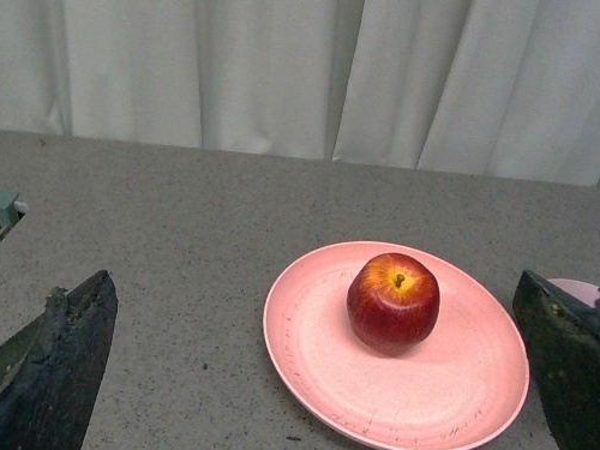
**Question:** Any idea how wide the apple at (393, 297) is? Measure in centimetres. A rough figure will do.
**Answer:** 7 cm

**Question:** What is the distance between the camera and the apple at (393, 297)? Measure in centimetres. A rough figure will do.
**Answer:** 39 cm

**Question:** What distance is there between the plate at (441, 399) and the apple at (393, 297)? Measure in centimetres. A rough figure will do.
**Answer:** 9 cm

